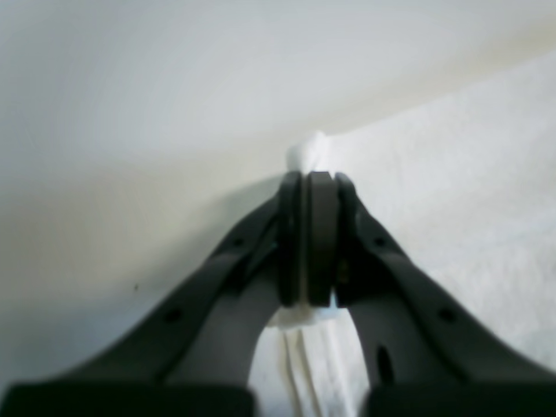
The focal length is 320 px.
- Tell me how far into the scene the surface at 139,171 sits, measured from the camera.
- 8.1 inches
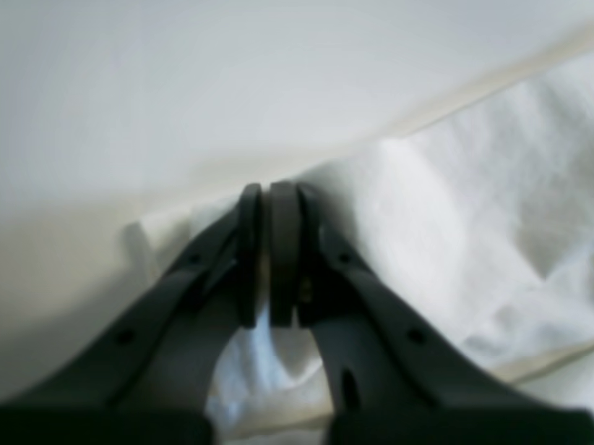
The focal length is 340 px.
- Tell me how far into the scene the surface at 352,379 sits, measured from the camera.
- 3.1 inches
